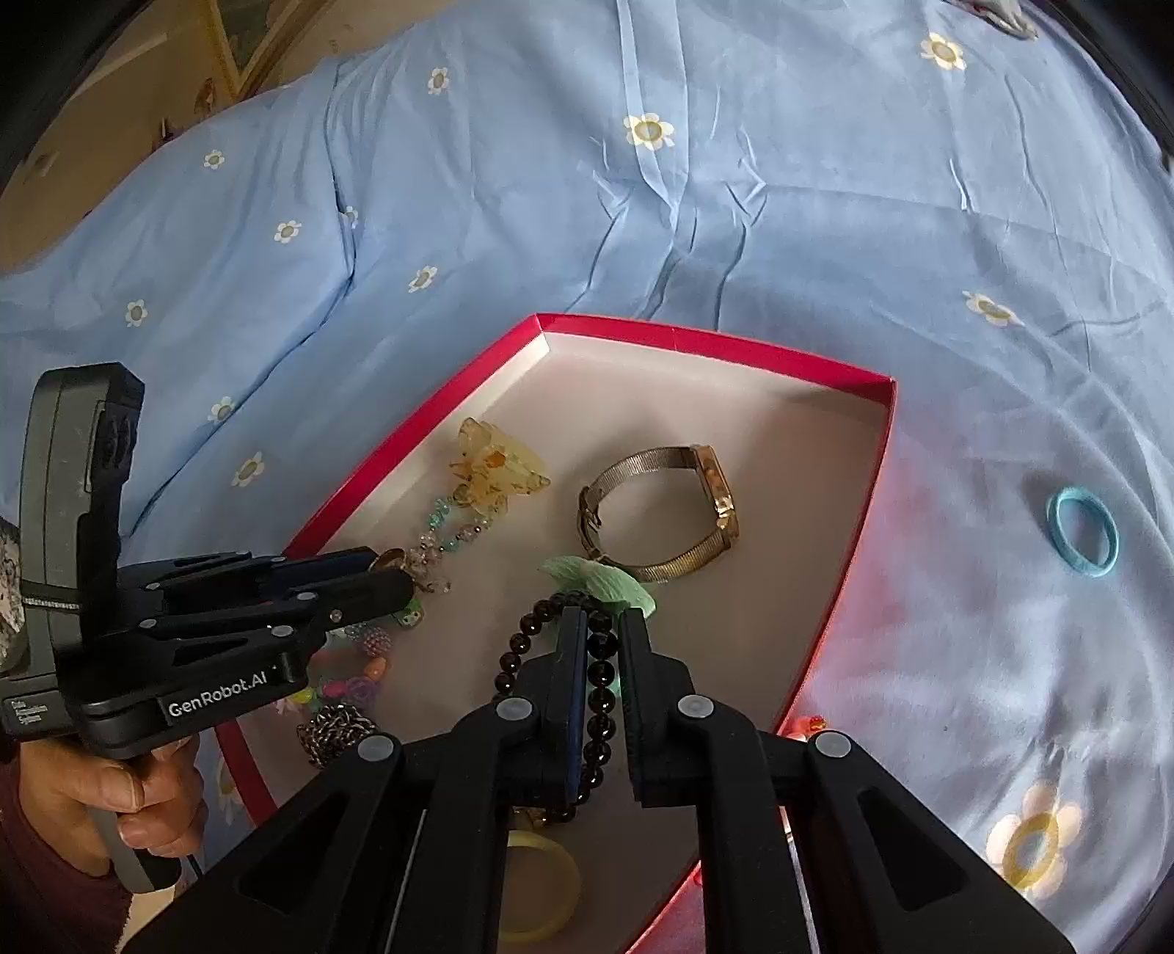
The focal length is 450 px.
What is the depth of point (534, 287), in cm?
39.3
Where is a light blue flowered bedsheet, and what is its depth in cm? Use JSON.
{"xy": [907, 190], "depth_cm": 23.8}
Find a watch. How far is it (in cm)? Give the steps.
Location: (698, 459)
Edges: (582, 542), (729, 489)
Size in the image = √((729 - 582)² + (542 - 489)²) = 156 px
Actual size ≈ 5.8 cm
Depth = focal length · actual size / size in the image = 450 · 5.8 / 156 = 16.7 cm
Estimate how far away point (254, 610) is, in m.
0.111
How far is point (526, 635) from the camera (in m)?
0.151
